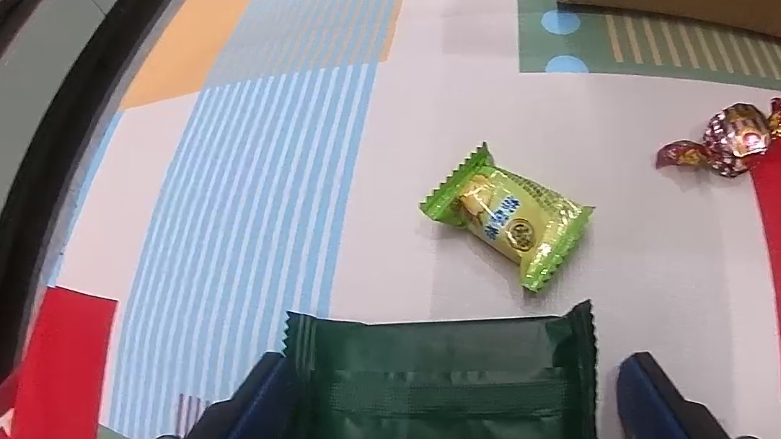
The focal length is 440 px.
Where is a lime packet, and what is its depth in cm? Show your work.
Position in the image: (506, 216)
Opposite edges: (456, 171), (568, 255)
Size in pixels = sqrt((568 - 456)^2 + (255 - 171)^2) = 140 px
True size: about 4.3 cm
Distance from the camera = focal length * true size / size in pixels = 440 * 4.3 / 140 = 13.5 cm
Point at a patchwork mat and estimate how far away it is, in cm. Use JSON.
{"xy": [331, 50], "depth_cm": 18.7}
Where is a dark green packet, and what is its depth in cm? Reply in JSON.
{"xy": [442, 399], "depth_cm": 11.2}
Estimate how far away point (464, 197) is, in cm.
12.9
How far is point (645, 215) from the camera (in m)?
0.13
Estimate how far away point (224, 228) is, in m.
0.16
